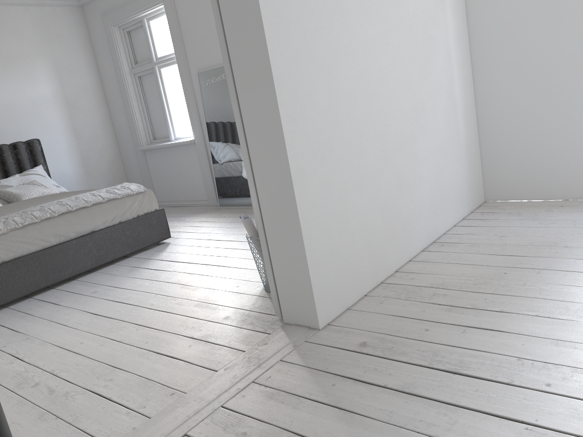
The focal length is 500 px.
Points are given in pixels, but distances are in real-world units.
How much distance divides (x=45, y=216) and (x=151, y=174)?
299 centimetres

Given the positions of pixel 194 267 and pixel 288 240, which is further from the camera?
pixel 194 267

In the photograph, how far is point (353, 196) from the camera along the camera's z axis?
2582 mm

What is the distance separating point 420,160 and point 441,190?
1.20ft

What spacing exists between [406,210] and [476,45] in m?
1.59

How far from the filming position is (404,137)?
2.99 m

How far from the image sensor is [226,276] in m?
3.40

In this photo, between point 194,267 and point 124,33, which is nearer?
point 194,267

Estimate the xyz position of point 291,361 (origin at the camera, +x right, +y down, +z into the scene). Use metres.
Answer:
(0.00, 0.61, 2.13)

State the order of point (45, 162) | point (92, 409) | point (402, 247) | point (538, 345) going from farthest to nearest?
point (45, 162), point (402, 247), point (92, 409), point (538, 345)

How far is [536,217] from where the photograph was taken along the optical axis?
134 inches

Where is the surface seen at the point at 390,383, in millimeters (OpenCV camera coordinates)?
(361, 609, 1847)

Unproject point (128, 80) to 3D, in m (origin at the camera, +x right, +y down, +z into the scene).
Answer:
(-2.11, -1.76, 6.52)

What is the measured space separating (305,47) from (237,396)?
152cm

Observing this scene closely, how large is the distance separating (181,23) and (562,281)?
4736 millimetres

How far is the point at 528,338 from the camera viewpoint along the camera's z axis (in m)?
1.96

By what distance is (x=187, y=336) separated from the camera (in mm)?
2567

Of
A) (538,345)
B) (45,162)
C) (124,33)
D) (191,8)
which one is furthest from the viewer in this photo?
(124,33)

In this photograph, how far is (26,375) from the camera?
247cm

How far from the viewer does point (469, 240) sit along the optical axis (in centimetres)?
320

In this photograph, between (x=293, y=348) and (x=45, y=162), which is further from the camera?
(x=45, y=162)

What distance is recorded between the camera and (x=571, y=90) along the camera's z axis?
3.44 metres

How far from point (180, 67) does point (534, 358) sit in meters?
5.01
